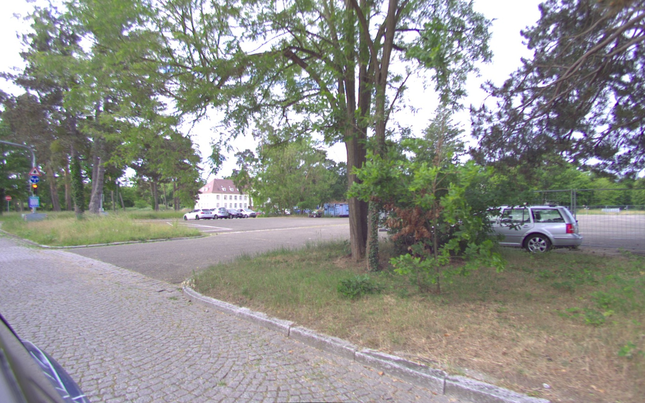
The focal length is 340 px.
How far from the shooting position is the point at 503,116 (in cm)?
683

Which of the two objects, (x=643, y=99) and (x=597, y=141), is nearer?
(x=643, y=99)

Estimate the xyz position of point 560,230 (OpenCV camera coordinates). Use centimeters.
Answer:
(675, 82, 929)

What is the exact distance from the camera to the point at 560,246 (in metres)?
9.15

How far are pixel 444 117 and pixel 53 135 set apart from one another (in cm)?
3471

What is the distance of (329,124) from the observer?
4303mm

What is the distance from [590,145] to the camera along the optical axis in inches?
430

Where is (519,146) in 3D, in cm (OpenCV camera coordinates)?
(416, -109, 691)

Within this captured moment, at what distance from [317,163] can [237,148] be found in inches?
1433

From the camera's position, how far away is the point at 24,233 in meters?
19.1

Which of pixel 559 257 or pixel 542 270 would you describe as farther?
pixel 559 257

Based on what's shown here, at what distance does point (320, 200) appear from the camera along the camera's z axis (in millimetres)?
44981

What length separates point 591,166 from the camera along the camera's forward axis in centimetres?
1034

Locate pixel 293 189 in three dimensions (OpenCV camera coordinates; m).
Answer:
(-2.94, -1.24, 41.16)

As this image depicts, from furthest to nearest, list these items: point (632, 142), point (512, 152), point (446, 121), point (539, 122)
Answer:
point (632, 142)
point (512, 152)
point (539, 122)
point (446, 121)

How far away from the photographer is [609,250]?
10.8m

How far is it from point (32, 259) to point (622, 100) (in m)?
17.0

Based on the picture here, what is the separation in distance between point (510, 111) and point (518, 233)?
4.62 m

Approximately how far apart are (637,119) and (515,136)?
5.31 m

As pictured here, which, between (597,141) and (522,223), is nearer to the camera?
(522,223)

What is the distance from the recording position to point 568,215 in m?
9.36

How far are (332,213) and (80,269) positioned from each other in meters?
34.7

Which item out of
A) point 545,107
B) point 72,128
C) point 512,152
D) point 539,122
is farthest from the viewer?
point 72,128
